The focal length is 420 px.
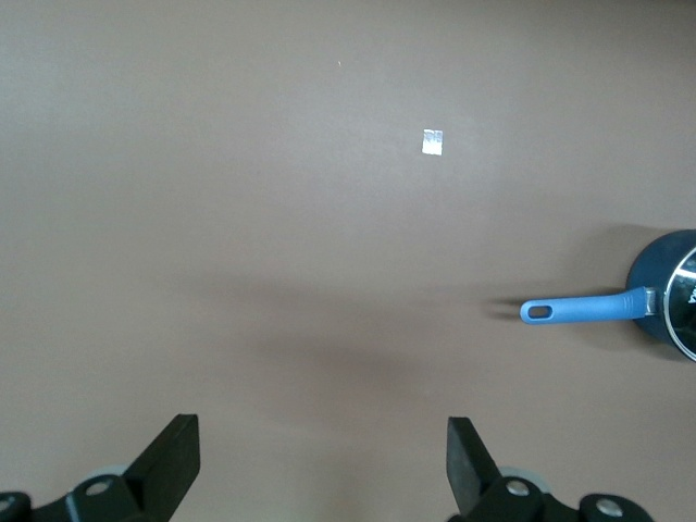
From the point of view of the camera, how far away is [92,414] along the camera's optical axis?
2.070ft

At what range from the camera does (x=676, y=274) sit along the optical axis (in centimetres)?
48.7

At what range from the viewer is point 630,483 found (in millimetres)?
615

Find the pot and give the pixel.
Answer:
(666, 285)

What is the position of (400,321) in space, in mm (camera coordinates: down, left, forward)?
(78, -69, 593)

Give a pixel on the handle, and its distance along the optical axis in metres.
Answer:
(587,310), 0.484 metres

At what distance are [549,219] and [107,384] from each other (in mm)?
678

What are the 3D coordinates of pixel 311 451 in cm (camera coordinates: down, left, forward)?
(27.8, 5.9, 62.7)

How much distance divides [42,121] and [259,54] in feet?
1.020

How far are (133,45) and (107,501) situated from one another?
0.615 meters

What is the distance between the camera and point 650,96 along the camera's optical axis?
539mm

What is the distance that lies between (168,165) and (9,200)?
9.26 inches

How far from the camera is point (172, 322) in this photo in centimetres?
60.5

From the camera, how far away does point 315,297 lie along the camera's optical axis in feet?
1.943

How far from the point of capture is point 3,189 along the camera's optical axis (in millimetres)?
585

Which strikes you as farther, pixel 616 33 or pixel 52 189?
pixel 52 189

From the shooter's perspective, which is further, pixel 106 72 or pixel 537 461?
pixel 537 461

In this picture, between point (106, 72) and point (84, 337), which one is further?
point (84, 337)

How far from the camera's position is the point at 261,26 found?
0.543 metres
